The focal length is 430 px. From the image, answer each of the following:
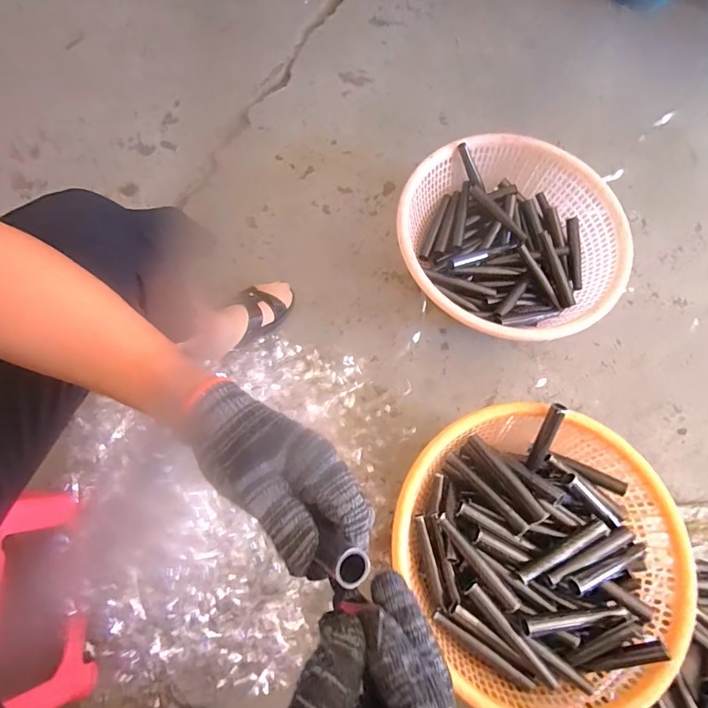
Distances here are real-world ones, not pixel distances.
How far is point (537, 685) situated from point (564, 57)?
47.84 inches

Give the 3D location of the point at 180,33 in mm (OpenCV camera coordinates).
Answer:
(-405, -746, 1008)

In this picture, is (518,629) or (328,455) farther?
(518,629)

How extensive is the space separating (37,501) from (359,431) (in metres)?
0.461

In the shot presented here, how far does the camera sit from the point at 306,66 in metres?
0.987

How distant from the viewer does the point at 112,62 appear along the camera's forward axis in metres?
1.003

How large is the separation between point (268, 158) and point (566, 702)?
3.476ft

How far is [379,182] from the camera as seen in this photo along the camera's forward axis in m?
0.920

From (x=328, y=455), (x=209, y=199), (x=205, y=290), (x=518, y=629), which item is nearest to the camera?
(x=328, y=455)

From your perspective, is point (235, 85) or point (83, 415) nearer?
point (83, 415)

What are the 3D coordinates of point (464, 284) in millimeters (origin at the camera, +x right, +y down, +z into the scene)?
(207, -131, 813)

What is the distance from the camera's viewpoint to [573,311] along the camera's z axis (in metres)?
0.767

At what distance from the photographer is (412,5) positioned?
1.085 meters

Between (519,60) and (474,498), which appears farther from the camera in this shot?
(519,60)

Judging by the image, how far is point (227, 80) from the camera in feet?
3.281

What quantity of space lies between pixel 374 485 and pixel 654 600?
1.388 ft

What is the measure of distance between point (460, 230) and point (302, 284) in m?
0.322

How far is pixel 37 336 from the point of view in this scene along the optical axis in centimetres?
27.0

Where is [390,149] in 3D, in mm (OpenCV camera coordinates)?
(79, -446, 941)

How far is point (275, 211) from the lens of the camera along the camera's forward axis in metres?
0.894

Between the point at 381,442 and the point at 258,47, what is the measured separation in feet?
3.207

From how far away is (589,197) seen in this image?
0.819 metres

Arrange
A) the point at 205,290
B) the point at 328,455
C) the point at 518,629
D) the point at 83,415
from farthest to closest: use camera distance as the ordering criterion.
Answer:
the point at 205,290
the point at 83,415
the point at 518,629
the point at 328,455
